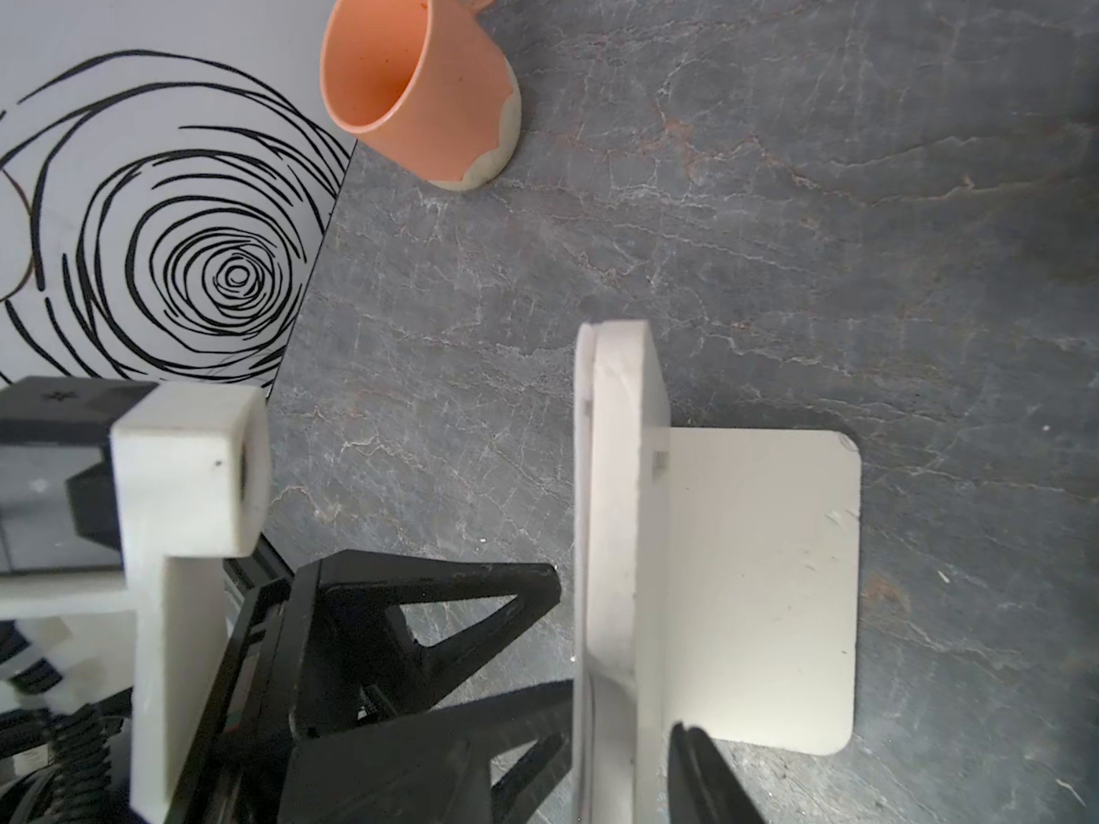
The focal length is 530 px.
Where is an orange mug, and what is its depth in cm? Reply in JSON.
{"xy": [416, 77], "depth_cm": 27.3}
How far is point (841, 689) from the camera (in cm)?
25.6
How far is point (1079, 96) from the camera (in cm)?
21.9
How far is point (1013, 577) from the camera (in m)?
0.227
